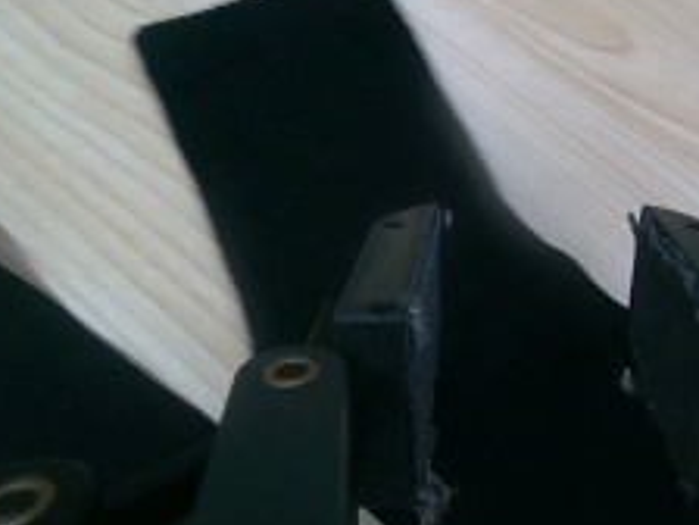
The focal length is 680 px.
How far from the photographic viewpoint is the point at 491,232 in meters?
0.182

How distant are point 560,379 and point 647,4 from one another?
12.5cm

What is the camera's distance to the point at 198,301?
0.181 m

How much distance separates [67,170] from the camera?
192mm

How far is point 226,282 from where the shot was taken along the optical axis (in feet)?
0.597

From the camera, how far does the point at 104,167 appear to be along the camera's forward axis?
19.2cm

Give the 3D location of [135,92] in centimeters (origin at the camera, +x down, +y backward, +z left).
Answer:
(-4.7, -19.7, 5.7)

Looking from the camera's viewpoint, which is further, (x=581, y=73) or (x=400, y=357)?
(x=581, y=73)

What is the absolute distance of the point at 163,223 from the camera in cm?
18.7

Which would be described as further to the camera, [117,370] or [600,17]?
[600,17]

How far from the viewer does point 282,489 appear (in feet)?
0.188

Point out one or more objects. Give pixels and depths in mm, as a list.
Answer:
- ribbed black sock (279, 107): 194 mm

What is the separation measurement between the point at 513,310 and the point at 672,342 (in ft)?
0.309

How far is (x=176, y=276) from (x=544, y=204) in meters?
0.100

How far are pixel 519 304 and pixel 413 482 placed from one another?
10.6 centimetres

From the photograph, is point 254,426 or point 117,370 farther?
point 117,370

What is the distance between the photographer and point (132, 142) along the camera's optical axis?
0.634 feet

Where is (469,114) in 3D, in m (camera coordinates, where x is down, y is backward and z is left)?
(-0.043, -0.193, -0.035)
